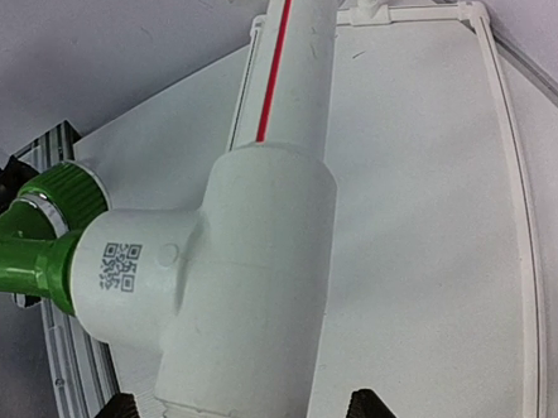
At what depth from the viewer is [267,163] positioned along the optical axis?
10.0 centimetres

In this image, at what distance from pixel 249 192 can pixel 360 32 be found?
26.56 inches

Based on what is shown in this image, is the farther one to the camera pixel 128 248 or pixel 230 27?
pixel 230 27

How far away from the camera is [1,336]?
0.570 m

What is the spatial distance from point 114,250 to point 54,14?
64.9 centimetres

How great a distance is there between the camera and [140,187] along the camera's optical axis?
645 mm

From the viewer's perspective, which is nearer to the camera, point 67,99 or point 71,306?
point 71,306

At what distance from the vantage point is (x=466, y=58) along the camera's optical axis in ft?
1.979

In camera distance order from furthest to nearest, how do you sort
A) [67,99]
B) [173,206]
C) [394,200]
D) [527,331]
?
[67,99]
[173,206]
[394,200]
[527,331]

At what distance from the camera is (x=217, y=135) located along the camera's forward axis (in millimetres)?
654

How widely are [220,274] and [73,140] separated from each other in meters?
0.767

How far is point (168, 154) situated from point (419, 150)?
37.6 cm

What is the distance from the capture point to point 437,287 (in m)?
0.464

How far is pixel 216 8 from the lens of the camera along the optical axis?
27.26 inches

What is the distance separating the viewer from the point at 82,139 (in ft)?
2.436

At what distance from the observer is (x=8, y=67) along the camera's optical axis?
59.8cm

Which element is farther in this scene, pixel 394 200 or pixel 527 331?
pixel 394 200

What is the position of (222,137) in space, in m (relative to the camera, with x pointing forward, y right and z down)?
(0.651, -0.085, -0.109)

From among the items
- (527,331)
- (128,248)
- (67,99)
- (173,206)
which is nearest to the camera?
(128,248)

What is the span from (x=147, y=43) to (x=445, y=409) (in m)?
0.697

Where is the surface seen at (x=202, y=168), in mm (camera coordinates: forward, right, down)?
(630, -112, -59)

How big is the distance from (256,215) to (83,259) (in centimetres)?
4.4

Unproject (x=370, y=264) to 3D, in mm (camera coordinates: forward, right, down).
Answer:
(498, 107, 65)
